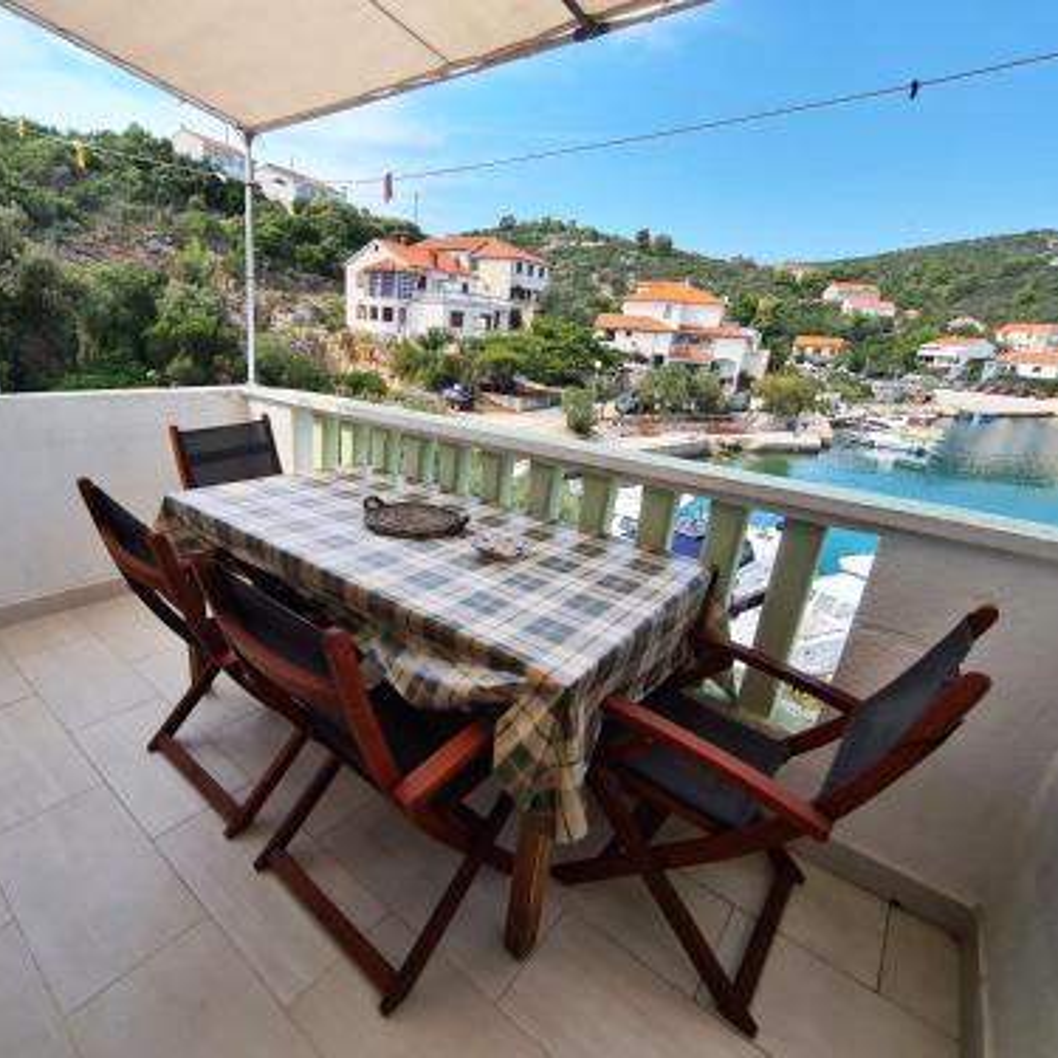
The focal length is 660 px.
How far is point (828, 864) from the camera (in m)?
1.673
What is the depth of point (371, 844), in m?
1.646
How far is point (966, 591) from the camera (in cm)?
140.7
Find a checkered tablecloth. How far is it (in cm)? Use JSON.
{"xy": [472, 613], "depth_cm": 130.1}
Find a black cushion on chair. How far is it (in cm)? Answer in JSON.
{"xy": [698, 774], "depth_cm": 137.3}
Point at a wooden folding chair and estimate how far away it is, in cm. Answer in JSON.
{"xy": [368, 751], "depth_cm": 110.4}
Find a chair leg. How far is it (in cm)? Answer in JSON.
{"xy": [675, 909], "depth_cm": 136.4}
